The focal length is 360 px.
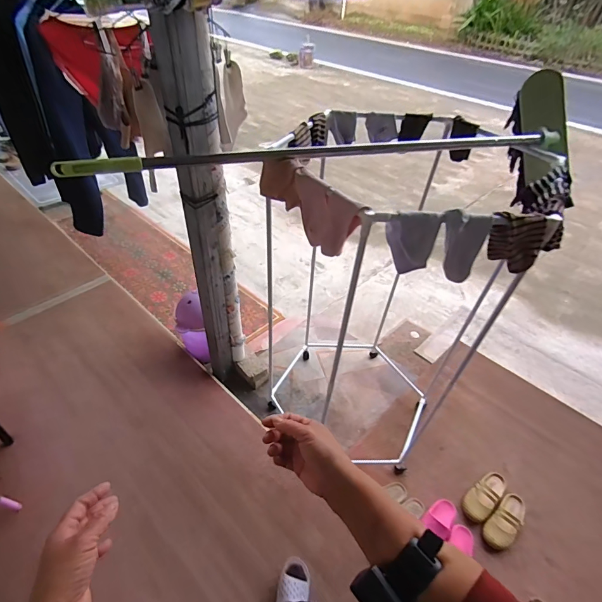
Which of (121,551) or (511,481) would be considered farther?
(511,481)

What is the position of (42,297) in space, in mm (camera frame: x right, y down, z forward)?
(-1565, -13, 2092)

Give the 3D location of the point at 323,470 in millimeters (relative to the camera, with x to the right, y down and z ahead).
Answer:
(26, 208, 426)

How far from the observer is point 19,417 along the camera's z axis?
1.44 m

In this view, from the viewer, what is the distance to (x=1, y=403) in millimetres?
1478

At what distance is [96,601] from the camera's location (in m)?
1.03

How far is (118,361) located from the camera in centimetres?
172.0

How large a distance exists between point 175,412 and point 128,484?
0.34m

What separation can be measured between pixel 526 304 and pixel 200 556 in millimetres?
2264

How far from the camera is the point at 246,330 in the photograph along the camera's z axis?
207.9cm

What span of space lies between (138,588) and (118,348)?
42.42 inches

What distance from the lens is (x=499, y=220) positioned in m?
0.74

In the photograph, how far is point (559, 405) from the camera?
1804 millimetres

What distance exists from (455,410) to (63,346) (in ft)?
6.47

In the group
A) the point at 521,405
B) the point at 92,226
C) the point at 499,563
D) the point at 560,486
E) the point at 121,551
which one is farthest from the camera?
the point at 92,226

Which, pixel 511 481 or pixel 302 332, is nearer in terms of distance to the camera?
pixel 511 481

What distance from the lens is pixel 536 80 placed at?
3.683 ft

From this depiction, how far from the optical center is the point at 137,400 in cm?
157.5

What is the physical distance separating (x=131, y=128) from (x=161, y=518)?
139.1cm

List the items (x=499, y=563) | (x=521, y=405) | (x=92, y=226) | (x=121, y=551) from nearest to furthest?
(x=121, y=551), (x=499, y=563), (x=521, y=405), (x=92, y=226)

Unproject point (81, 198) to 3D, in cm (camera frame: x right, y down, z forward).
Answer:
(-117.7, -53.5, 190.8)

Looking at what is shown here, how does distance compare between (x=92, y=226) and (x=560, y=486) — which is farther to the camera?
(x=92, y=226)

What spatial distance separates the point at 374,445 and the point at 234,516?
2.241ft
